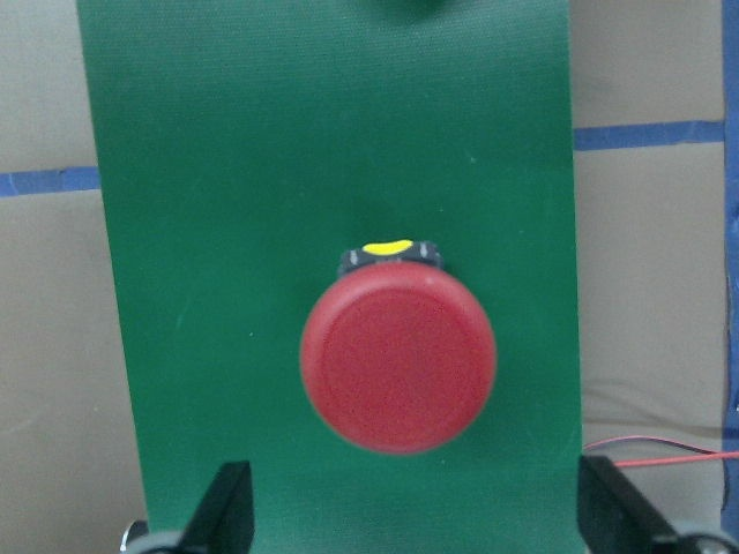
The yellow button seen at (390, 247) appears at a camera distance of 168 mm.
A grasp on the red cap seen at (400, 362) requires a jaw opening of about 52 mm.
